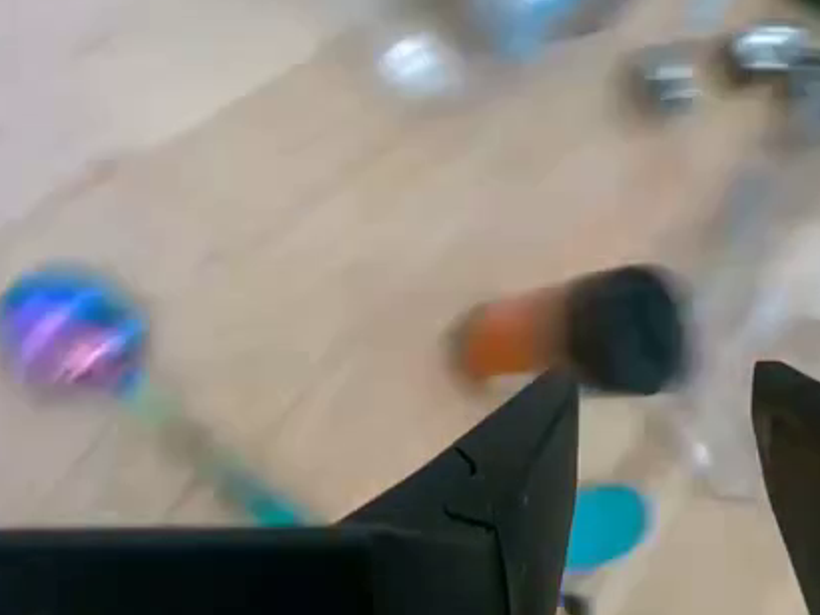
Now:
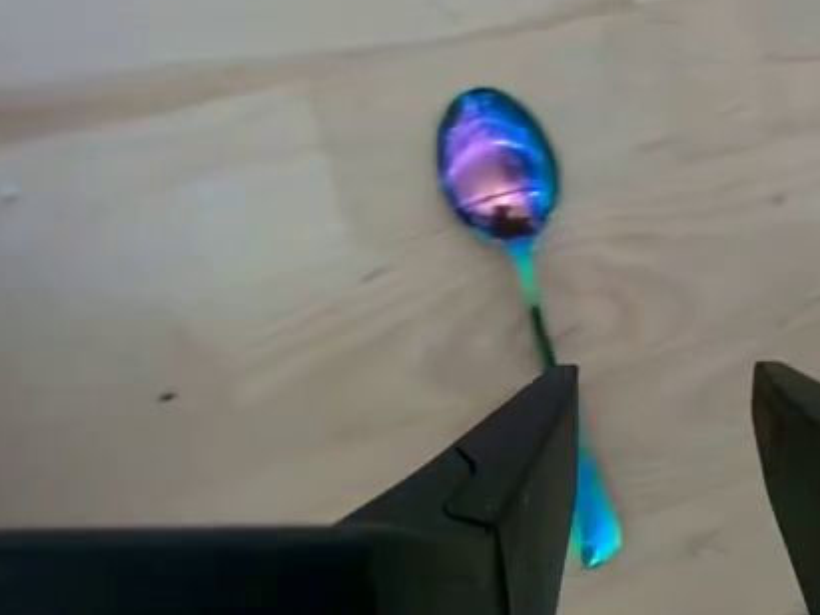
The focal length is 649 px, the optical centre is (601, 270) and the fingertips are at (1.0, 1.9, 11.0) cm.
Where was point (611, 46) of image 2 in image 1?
[134, 193]
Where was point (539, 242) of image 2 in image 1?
[148, 366]
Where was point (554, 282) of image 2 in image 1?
[184, 386]
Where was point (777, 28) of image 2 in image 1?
[268, 130]
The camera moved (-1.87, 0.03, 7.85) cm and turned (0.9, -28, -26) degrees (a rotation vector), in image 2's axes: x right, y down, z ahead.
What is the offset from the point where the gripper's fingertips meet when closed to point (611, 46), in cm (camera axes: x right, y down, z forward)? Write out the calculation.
Same point in image 1: (134, 193)
Lens distortion: small
With the camera's turn undone = (134, 193) rotated by (-0.9, 28, 26) degrees = (566, 116)
Parallax in y = 116 - 46 = 70 px
Pixels from centre = 116 - 270 = -154 px
Depth = (focal length · move down - pixels from centre · move ahead) / parallax = (649 · 0.03 - (-154) · 7.85) / 70 = (19.47 - (-1208.9)) / 70 = 1228.37 / 70 = 17.5 cm
Right of the camera = (x - centre x) · depth / focal length = (611 - 601) · 17.5 / 649 = 0.3 cm
Down from the camera = (y - centre y) · depth / focal length = (46 - 270) · 17.5 / 649 = -6.0 cm
From the fingertips = (right, down, depth) - fingertips = (0.3, -6.0, 17.5) - (1.0, 1.9, 11.0) = (-0.7, -7.9, 6.5) cm
Between the fingers? no
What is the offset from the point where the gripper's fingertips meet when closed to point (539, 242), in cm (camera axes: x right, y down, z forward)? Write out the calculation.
Same point in image 1: (148, 366)
Lens distortion: small, but the point shifts too little to triangulate reliably
Depth ≈ 17.5 cm
Right of the camera = (x - centre x) · depth / focal length = (539 - 601) · 17.5 / 649 = -1.7 cm
Down from the camera = (y - centre y) · depth / focal length = (242 - 270) · 17.5 / 649 = -0.8 cm
From the fingertips = (right, down, depth) - fingertips = (-1.7, -0.8, 17.5) - (1.0, 1.9, 11.0) = (-2.7, -2.7, 6.5) cm
Between the fingers? no
